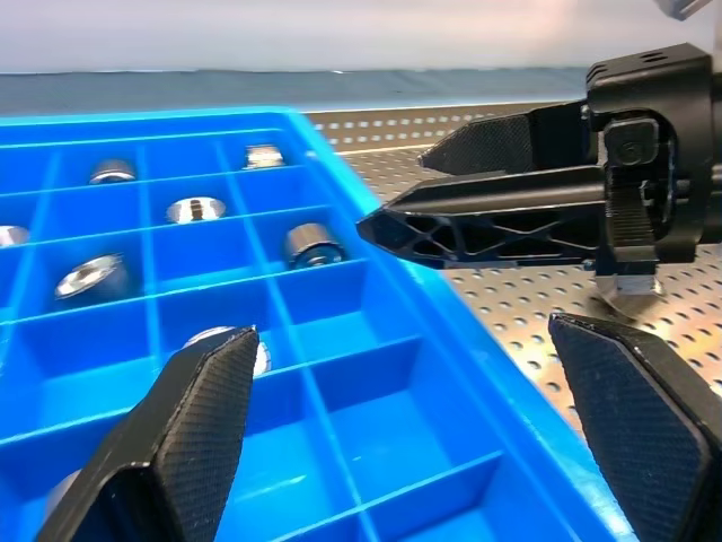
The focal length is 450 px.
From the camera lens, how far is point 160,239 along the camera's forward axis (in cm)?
23.7

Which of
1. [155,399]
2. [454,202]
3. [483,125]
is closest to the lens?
[155,399]

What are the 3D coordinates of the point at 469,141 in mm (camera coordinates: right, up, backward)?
(50, 61, -205)

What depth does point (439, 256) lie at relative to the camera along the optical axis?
144mm

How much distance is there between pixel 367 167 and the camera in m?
0.413

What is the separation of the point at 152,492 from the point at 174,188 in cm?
24.9

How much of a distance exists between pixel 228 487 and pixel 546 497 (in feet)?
0.323

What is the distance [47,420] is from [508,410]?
0.176 metres

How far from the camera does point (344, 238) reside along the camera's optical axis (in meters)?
0.250

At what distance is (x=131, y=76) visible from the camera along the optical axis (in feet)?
1.894

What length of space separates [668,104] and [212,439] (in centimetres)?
13.3

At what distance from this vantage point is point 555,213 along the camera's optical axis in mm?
114

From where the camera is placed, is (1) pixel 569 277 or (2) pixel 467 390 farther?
(1) pixel 569 277

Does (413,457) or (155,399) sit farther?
(413,457)

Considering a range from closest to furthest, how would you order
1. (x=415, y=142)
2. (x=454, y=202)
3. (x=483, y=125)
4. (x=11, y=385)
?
(x=454, y=202)
(x=11, y=385)
(x=483, y=125)
(x=415, y=142)

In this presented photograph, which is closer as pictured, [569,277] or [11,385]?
[11,385]

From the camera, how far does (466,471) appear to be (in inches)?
5.57

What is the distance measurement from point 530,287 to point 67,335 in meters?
0.258

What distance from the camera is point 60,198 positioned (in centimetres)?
25.1

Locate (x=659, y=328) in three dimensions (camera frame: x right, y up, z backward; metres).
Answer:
(0.191, -0.034, -0.283)

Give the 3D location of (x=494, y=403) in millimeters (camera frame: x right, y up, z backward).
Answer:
(45, -44, -150)

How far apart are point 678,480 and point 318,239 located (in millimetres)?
196

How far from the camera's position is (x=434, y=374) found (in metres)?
0.181
